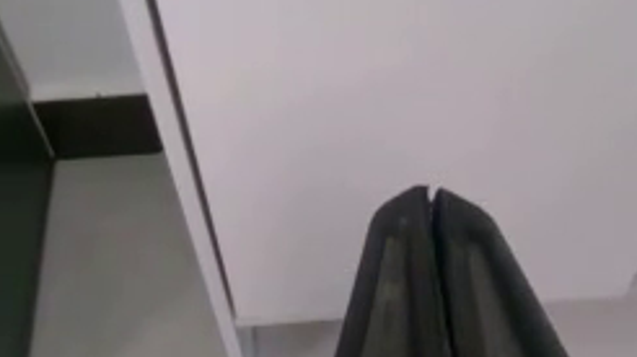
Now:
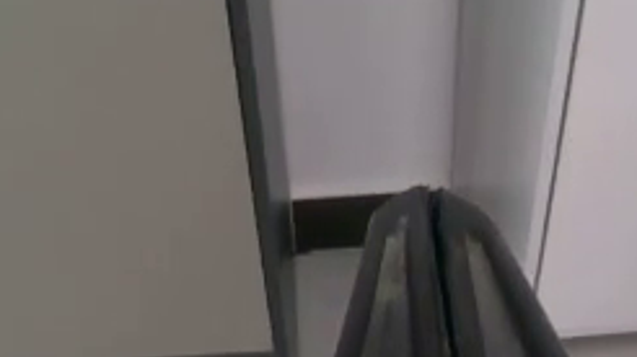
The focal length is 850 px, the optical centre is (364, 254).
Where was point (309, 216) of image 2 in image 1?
[57, 115]
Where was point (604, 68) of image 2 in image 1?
[209, 32]
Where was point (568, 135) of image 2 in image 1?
[191, 114]
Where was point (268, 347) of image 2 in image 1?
out of view
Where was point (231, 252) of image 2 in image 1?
out of view
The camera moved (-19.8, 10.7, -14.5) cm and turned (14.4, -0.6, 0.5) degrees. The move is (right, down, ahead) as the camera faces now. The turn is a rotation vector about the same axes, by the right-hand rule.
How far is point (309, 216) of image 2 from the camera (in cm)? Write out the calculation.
Same point in image 1: (57, 115)
Lens distortion: small
Corrected for the turn = (57, 115) rotated by (-14.4, 0.6, -0.5) degrees = (69, 333)
Shift in x = 69 - 309 = -240 px
Pixels from centre = 69 - 364 = -295 px
Depth = (focal length * move right - pixels from centre * move ahead) / shift = (850 * (-19.8) - (-295) * (-14.5)) / (-240) = (-16830 - 4277.5) / (-240) = -21107.5 / (-240) = 87.9 cm
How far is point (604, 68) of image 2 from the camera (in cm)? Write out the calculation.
Same point in image 1: (209, 32)
Lens distortion: small
Corrected for the turn = (209, 32) rotated by (-14.4, 0.6, -0.5) degrees = (222, 252)
Shift in x = 222 - 604 = -382 px
Pixels from centre = 222 - 364 = -142 px
Depth = (focal length * move right - pixels from centre * move ahead) / shift = (850 * (-19.8) - (-142) * (-14.5)) / (-382) = (-16830 - 2059) / (-382) = -18889 / (-382) = 49.4 cm
